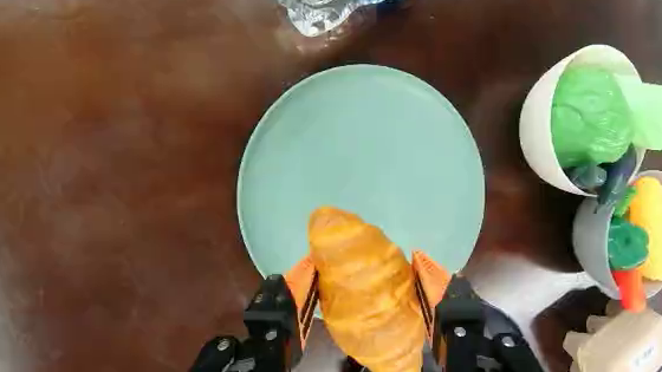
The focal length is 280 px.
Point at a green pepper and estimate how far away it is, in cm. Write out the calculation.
Pixel: (628, 246)
Edge pixels: (628, 222), (628, 269)
Size in pixels = 269 - 222 = 47 px
True size ~ 5.6 cm
Distance = focal length * true size / size in pixels = 280 * 5.6 / 47 = 33.4 cm
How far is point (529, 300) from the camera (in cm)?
38.0
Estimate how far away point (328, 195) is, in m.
0.27
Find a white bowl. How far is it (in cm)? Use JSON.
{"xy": [540, 137], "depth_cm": 29.5}
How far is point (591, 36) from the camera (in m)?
0.38
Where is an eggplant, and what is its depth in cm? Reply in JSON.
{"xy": [617, 175], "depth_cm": 29.9}
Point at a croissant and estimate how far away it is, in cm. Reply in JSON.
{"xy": [369, 294], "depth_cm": 15.8}
